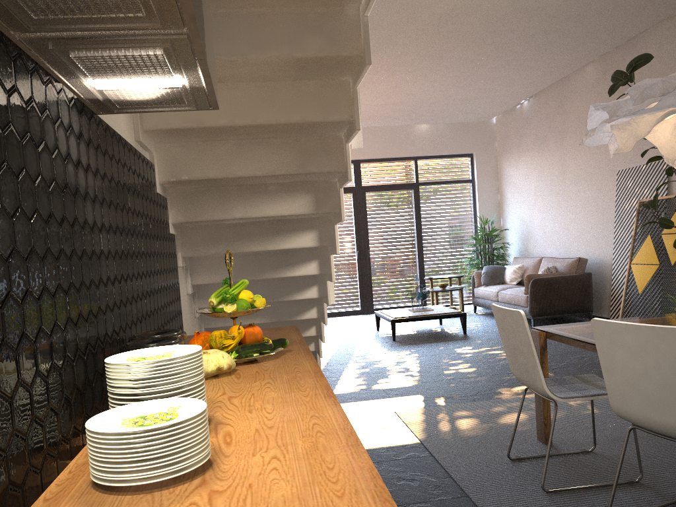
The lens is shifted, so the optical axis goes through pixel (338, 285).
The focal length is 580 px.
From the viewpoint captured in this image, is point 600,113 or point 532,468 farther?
point 532,468

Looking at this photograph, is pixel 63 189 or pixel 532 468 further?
pixel 532 468

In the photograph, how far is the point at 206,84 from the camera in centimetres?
144

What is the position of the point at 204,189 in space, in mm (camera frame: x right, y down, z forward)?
(-672, -486, 2940)

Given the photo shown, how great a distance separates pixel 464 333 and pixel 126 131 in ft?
21.1

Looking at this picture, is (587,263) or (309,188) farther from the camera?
(587,263)

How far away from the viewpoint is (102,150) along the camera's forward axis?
5.53 ft

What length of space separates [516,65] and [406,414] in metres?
5.11

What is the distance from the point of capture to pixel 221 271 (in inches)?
140

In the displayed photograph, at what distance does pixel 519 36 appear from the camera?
6.32 m

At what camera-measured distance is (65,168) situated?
4.37 ft

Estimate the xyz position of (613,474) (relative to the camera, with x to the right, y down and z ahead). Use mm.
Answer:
(1435, 982, 3044)

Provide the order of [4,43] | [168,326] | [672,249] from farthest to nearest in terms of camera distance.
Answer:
[672,249] > [168,326] > [4,43]

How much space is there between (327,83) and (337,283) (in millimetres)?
8708

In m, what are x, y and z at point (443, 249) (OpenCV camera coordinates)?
(2.04, -0.71, 11.33)

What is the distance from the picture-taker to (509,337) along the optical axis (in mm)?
3086

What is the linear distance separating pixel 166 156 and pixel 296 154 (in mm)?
584

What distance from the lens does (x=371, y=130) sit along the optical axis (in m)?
10.8

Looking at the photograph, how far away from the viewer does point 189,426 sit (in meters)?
1.05

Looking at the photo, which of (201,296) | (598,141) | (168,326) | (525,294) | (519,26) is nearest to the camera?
(168,326)

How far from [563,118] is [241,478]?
896 cm

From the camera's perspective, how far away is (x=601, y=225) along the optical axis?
8037 millimetres

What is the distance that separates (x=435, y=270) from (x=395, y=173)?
201 cm
